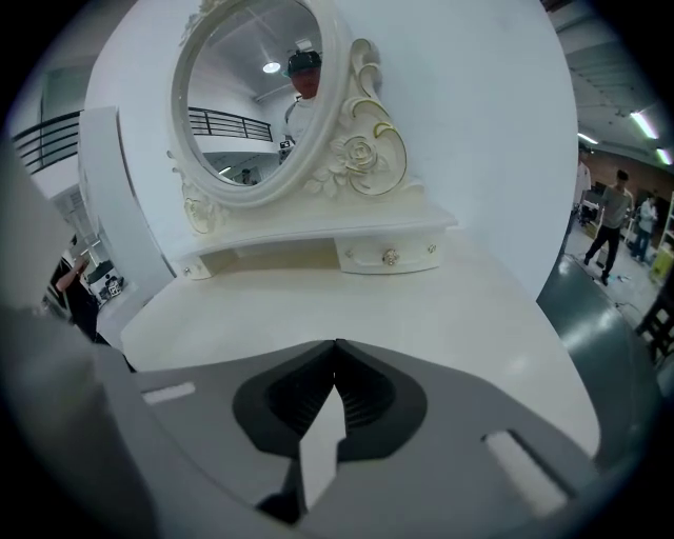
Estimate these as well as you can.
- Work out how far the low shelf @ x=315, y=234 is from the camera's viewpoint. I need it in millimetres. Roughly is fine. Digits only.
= 245
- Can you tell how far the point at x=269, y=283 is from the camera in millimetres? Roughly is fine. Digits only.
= 313
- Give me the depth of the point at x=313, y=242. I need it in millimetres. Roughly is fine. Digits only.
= 364
